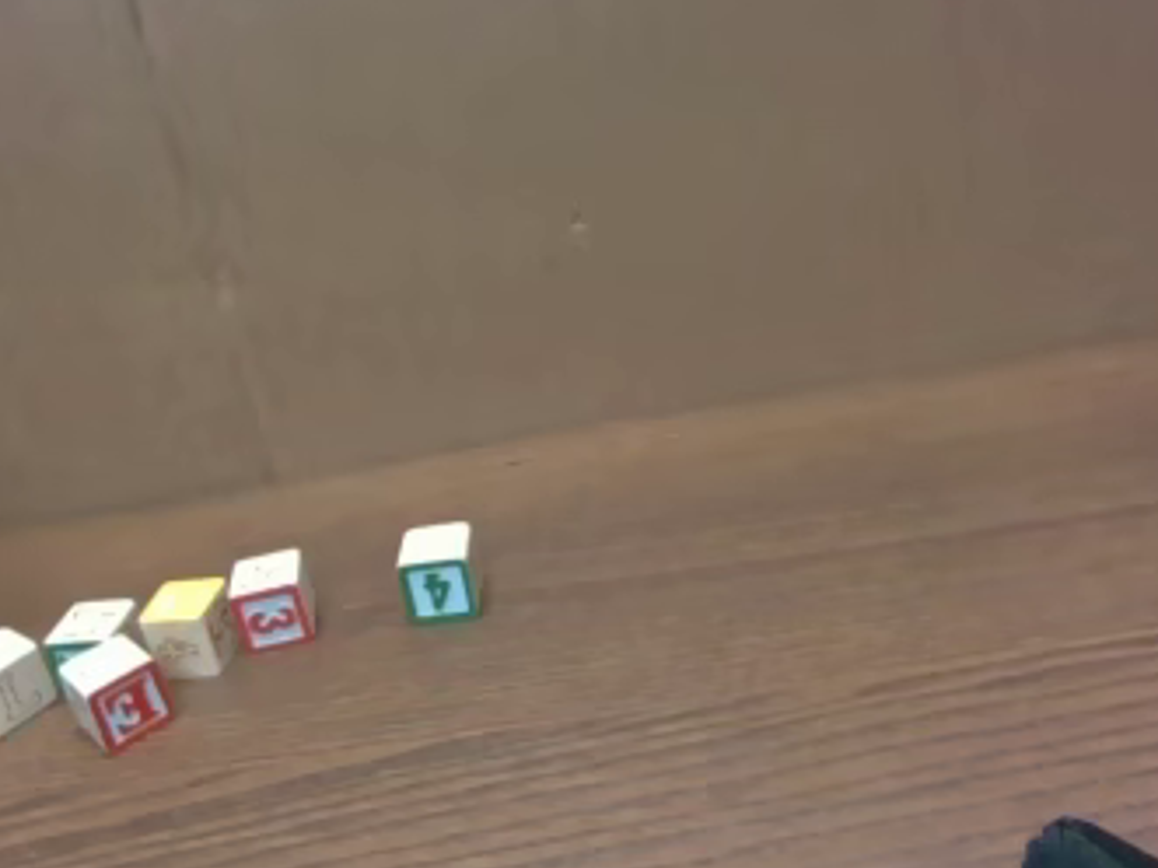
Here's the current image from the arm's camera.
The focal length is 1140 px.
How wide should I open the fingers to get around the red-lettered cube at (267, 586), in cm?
3.6 cm
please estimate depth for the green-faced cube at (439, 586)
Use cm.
47.7 cm
